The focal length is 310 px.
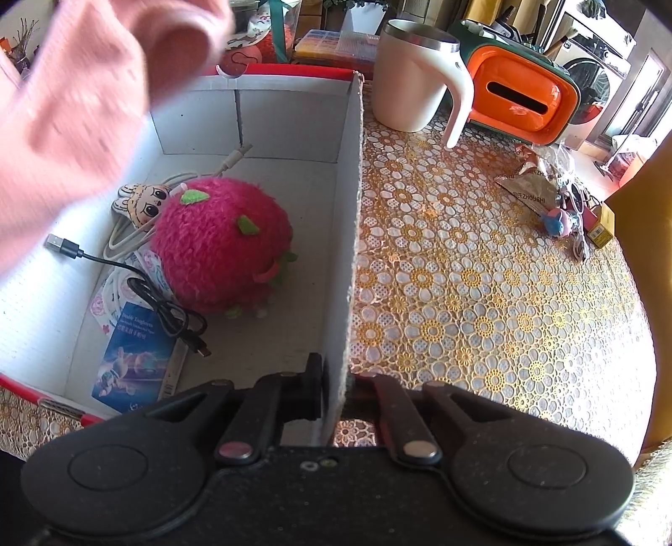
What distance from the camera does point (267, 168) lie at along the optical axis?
0.963ft

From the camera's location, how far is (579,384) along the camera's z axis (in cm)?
22.2

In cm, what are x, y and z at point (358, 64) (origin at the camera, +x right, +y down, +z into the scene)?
(3.9, -33.3, 38.1)

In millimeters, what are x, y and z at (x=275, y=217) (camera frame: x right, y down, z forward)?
(-35, -43, 191)

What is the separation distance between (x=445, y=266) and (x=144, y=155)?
12.53 inches

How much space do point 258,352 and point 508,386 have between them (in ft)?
0.658

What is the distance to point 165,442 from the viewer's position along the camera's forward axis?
53mm

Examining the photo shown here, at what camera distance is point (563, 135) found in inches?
13.02

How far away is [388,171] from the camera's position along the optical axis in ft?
1.031

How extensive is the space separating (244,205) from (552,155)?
425 millimetres

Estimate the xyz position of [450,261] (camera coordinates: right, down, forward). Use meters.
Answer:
(0.107, -0.023, 0.268)

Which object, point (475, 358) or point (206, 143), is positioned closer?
point (475, 358)

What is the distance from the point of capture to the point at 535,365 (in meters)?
0.229

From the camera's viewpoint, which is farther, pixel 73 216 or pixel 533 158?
pixel 533 158

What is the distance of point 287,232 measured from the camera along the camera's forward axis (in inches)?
7.87

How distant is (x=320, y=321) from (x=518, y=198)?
28.8 centimetres

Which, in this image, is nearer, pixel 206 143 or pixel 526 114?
pixel 206 143

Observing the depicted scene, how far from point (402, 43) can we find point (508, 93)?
0.174 m

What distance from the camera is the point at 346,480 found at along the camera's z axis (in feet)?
0.162

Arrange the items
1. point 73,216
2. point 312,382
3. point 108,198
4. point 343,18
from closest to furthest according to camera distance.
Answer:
point 312,382
point 73,216
point 108,198
point 343,18

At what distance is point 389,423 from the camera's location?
0.222 feet

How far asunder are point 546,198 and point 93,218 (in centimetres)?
48.0

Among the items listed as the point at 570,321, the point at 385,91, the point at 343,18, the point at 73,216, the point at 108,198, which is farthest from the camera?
the point at 343,18
